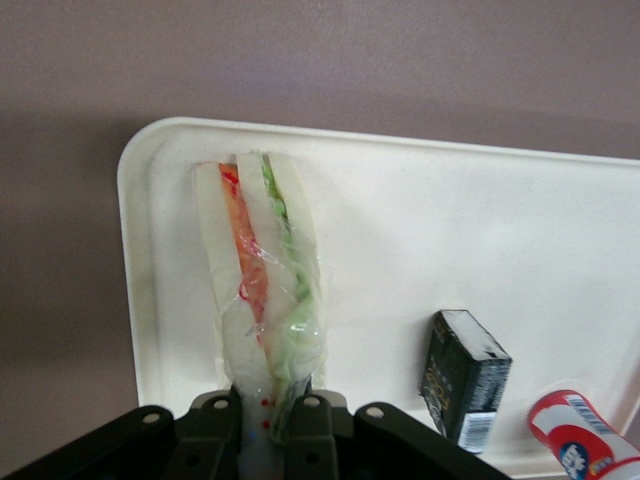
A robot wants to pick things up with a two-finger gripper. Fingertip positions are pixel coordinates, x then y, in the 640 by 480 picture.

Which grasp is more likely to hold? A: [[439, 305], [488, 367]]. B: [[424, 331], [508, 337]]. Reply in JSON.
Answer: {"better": "B", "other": "slips"}

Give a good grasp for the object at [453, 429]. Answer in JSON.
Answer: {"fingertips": [[429, 424], [486, 316]]}

